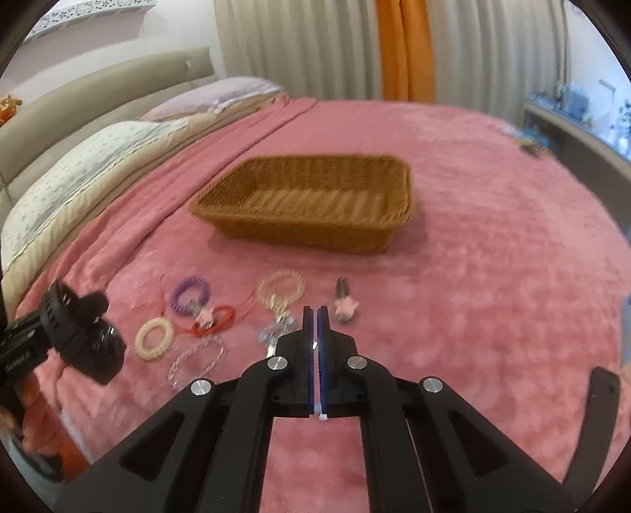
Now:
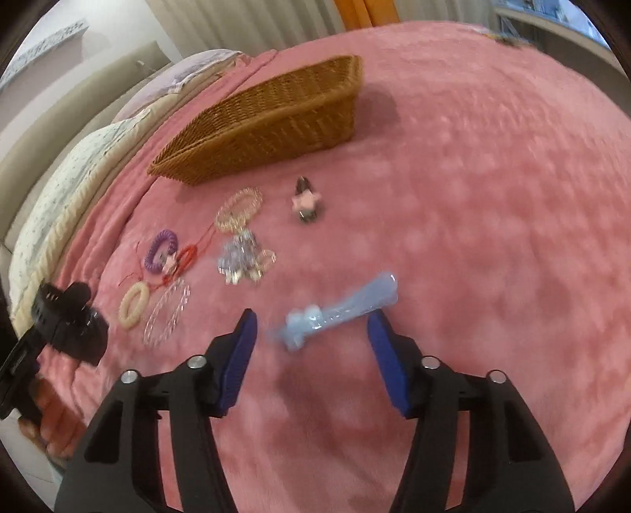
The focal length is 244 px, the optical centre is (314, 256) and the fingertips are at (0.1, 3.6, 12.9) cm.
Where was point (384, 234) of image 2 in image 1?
[401, 347]
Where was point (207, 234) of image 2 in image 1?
[247, 302]
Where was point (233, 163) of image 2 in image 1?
[276, 237]
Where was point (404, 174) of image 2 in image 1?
[424, 300]
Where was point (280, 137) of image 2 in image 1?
[327, 236]
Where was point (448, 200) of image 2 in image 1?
[451, 330]
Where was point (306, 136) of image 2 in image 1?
[351, 242]
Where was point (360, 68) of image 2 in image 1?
[410, 193]
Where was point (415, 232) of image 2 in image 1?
[423, 349]
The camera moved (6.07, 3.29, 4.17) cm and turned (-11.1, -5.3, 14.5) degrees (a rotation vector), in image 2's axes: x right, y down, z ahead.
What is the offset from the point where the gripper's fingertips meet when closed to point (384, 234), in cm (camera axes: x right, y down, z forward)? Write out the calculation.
Match in image 1: (401, 347)
Lens distortion: too large to triangulate
Estimated depth ≈ 14.6 cm
Right of the camera = (x - centre x) · depth / focal length = (384 - 314) · 14.6 / 244 = 4.2 cm
Down from the camera = (y - centre y) · depth / focal length = (234 - 256) · 14.6 / 244 = -1.3 cm
Offset = (right, down, depth) - fingertips = (4.2, -1.3, 14.6) - (0.1, 3.6, 12.9) = (4.1, -4.9, 1.7) cm
Between the fingers? no
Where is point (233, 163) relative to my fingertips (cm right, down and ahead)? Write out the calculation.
Match in image 1: (276, 237)
Lens distortion: too large to triangulate
Estimated depth ≈ 24.3 cm
Right of the camera ≈ -8.9 cm
Down from the camera ≈ -10.3 cm
Offset = (right, down, depth) - fingertips = (-8.9, -10.3, 24.3) - (0.1, 3.6, 12.9) = (-9.0, -13.9, 11.4) cm
Between the fingers? no
